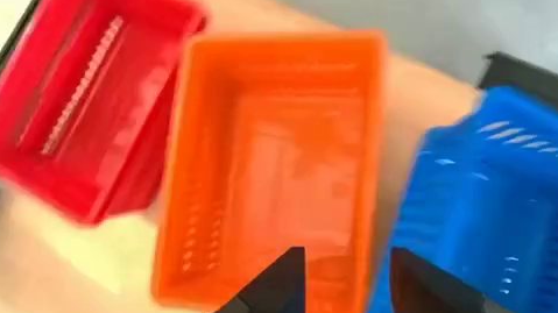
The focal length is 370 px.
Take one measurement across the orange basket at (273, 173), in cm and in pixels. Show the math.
Actual span ≈ 11.4 cm
Opposite edges: (169, 158), (375, 183)
Span in pixels = √((375 - 169)² + (183 - 158)²) = 208 px
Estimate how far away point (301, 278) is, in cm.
8.2
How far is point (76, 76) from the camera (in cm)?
28.1
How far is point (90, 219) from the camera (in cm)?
22.1
